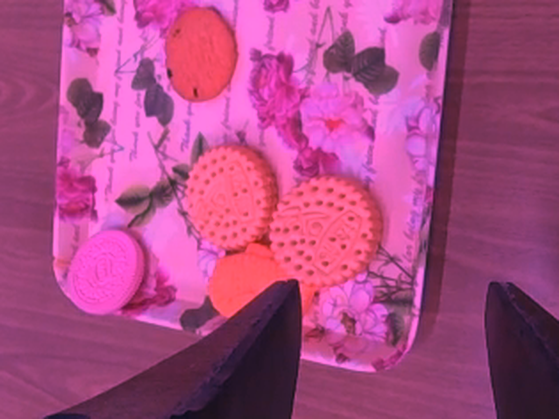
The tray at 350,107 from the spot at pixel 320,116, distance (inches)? approximately 0.6 inches
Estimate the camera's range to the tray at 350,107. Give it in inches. approximately 11.8 inches
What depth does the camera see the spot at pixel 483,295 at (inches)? approximately 10.7 inches
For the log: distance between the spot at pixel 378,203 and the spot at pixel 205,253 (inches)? approximately 3.9 inches
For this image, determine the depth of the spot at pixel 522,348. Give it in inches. approximately 4.2 inches
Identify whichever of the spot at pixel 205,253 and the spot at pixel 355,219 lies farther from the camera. the spot at pixel 205,253
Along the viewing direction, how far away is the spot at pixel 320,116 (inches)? approximately 12.2 inches
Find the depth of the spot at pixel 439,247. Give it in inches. approximately 11.2 inches
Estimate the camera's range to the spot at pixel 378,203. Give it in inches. approximately 11.6 inches
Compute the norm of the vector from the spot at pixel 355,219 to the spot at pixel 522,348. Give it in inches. approximately 7.1 inches
